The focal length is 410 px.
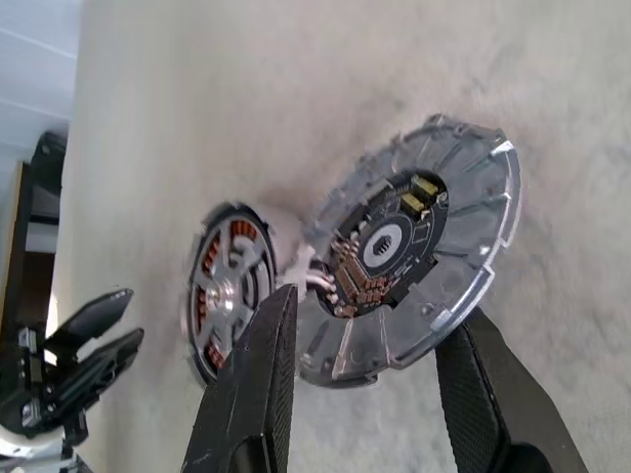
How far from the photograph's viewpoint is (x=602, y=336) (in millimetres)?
109

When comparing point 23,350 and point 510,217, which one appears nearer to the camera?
point 510,217

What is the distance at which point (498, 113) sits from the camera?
145 mm

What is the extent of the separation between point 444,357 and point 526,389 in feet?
0.06

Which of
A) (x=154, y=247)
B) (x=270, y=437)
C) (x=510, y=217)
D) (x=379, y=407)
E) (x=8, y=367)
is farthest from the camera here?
(x=154, y=247)

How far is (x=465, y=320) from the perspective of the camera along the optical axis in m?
0.08

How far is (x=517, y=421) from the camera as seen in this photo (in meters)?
0.06

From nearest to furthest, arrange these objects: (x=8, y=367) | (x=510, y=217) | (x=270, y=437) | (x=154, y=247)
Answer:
(x=270, y=437), (x=510, y=217), (x=8, y=367), (x=154, y=247)

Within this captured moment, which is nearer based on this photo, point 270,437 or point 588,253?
point 270,437

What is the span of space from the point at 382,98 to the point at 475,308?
13.1 cm

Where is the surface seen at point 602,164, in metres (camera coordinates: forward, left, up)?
(0.118, -0.084, 0.021)

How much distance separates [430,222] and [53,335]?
11.48 inches

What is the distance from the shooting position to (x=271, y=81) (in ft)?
0.85

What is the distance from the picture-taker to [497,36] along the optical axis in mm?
149

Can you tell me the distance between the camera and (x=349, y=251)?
12.5 cm

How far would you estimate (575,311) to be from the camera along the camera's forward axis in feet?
0.38

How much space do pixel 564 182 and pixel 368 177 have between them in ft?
0.20

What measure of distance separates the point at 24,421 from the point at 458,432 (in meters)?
0.28

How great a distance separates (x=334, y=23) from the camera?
0.720ft

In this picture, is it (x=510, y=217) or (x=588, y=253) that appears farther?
(x=588, y=253)

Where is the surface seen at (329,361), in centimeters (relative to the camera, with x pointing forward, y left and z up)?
(10.1, -0.3, -3.1)

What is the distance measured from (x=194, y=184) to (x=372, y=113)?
179 millimetres

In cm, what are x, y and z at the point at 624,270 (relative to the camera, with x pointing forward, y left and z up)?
(10.9, -8.4, -0.9)
